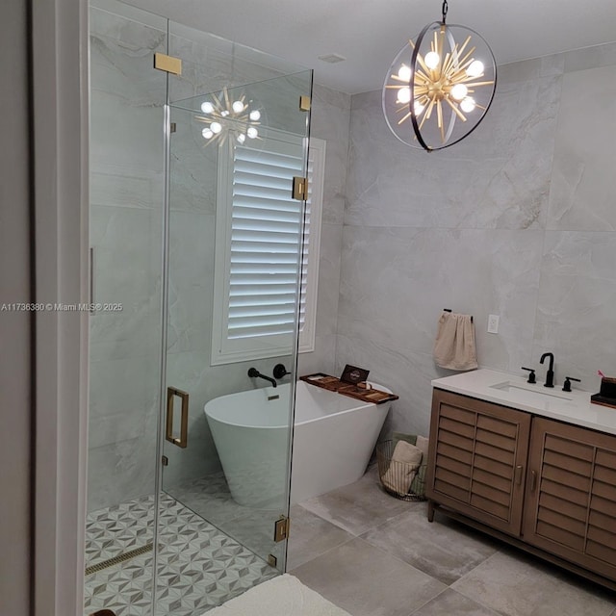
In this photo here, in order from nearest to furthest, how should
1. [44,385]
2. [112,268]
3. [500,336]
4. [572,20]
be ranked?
[44,385] < [112,268] < [572,20] < [500,336]

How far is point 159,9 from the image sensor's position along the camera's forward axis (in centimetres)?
290

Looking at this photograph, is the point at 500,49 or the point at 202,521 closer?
the point at 202,521

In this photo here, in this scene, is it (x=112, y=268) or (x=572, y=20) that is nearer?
(x=112, y=268)

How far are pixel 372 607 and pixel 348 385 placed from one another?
1.81 m

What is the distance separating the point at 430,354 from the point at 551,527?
1.44 meters

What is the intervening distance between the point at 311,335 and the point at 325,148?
1.43 metres

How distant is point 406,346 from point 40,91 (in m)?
3.83

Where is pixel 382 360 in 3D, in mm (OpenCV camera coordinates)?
(563, 396, 4285)

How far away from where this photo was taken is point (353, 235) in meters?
4.42

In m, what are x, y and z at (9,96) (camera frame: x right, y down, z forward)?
(-0.22, -0.15, 0.41)

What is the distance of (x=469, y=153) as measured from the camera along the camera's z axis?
12.1ft

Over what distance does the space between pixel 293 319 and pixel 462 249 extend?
1.56m

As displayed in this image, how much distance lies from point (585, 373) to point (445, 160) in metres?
1.63

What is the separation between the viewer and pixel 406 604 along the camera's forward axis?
2576mm

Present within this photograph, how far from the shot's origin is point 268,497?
271cm

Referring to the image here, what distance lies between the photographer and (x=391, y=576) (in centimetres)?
280

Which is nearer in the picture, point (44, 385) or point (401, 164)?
point (44, 385)

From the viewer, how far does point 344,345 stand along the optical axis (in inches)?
179

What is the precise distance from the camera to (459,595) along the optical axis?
8.74ft

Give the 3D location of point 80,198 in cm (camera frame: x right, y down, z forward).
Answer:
(-19, -9, 47)

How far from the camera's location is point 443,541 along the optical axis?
3.16 meters

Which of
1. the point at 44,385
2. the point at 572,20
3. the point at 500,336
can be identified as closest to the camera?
the point at 44,385
